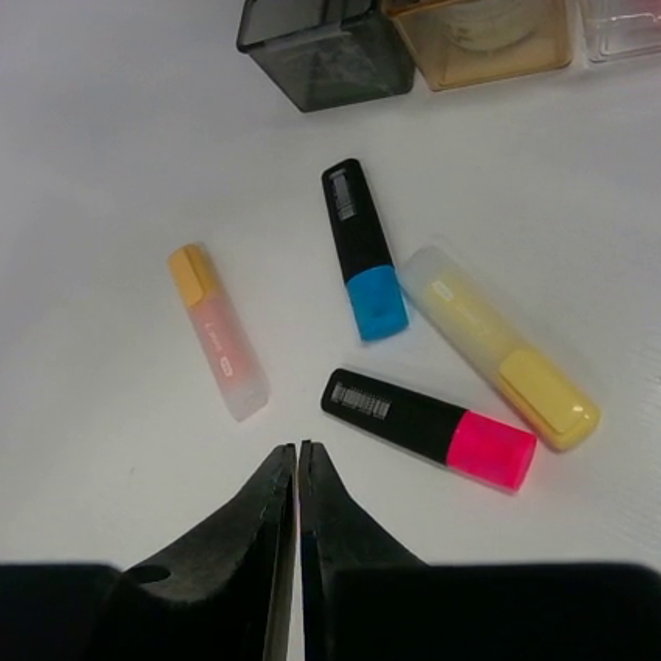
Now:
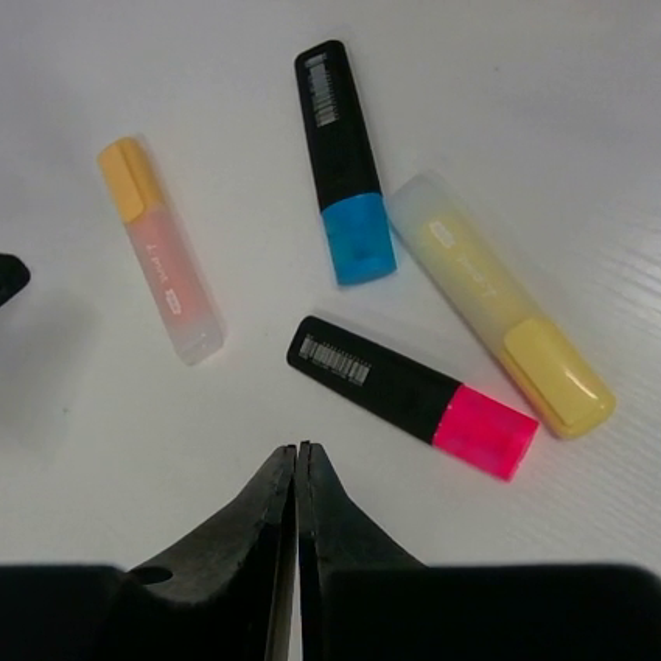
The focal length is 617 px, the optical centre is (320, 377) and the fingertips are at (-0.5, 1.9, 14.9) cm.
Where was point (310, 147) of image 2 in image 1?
[335, 237]
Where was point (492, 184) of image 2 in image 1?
[482, 251]
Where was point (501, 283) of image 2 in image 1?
[494, 324]
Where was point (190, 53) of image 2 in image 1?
[240, 181]
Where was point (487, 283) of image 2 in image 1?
[482, 325]
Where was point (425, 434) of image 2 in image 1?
[439, 456]
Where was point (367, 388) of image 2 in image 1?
[389, 421]
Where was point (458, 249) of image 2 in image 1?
[456, 301]
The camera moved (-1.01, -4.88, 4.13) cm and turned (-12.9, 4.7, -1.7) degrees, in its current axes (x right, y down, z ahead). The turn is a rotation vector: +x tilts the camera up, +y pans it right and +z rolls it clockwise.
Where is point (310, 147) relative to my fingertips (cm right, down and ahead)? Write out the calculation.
Match in image 1: (335, 237)
Lens distortion: small
Without the rotation = (335, 237) rotated by (12.9, -4.7, 1.7) degrees = (290, 80)
Disparity in y = 80 - 147 = -67 px
Pixels from centre = 80 - 377 = -297 px
Depth = (focal length * move down - pixels from centre * move ahead) / disparity = (617 * (-4.88) - (-297) * 4.13) / (-67) = (-3010.96 - (-1226.61)) / (-67) = -1784.35 / (-67) = 26.6 cm
Right of the camera = (x - centre x) * depth / focal length = (310 - 320) * 26.6 / 617 = -0.4 cm
Down from the camera = (y - centre y) * depth / focal length = (147 - 377) * 26.6 / 617 = -9.9 cm
From the fingertips = (right, down, depth) - fingertips = (-0.4, -9.9, 26.6) - (-0.5, 1.9, 14.9) = (0.1, -11.8, 11.7) cm
Between the fingers? no
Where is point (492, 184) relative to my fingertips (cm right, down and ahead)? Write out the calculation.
Match in image 1: (482, 251)
Lens distortion: small
Without the rotation = (482, 251) rotated by (12.9, -4.7, 1.7) degrees = (445, 105)
Disparity in y = 105 - 184 = -79 px
Pixels from centre = 105 - 377 = -272 px
Depth = (focal length * move down - pixels from centre * move ahead) / disparity = (617 * (-4.88) - (-272) * 4.13) / (-79) = (-3010.96 - (-1123.36)) / (-79) = -1887.6 / (-79) = 23.9 cm
Right of the camera = (x - centre x) * depth / focal length = (492 - 320) * 23.9 / 617 = 6.7 cm
Down from the camera = (y - centre y) * depth / focal length = (184 - 377) * 23.9 / 617 = -7.5 cm
From the fingertips = (right, down, depth) - fingertips = (6.7, -7.5, 23.9) - (-0.5, 1.9, 14.9) = (7.2, -9.4, 9.0) cm
Between the fingers? no
